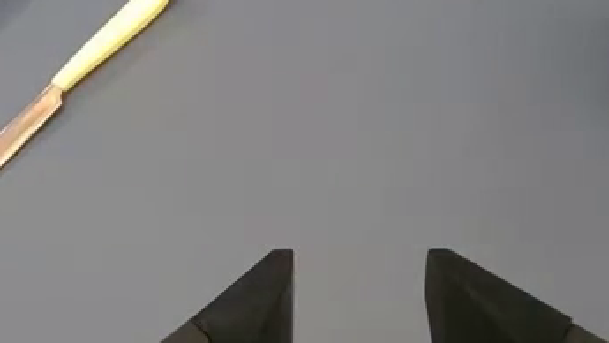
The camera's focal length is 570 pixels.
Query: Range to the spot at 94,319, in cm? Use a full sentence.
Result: Relative to the camera, the spot at 94,319 sits at a depth of 26.6 cm.
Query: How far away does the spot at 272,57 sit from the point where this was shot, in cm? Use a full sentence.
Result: Relative to the camera, the spot at 272,57 sits at a depth of 36.5 cm.
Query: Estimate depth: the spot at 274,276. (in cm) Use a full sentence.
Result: Seen from the camera, the spot at 274,276 lies at a depth of 9.2 cm.
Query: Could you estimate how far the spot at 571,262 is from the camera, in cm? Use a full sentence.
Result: Measured from the camera, the spot at 571,262 is 27.9 cm away.
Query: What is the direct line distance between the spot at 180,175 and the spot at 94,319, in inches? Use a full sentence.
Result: The direct distance between the spot at 180,175 and the spot at 94,319 works out to 3.4 in.
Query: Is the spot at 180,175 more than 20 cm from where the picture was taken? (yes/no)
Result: yes
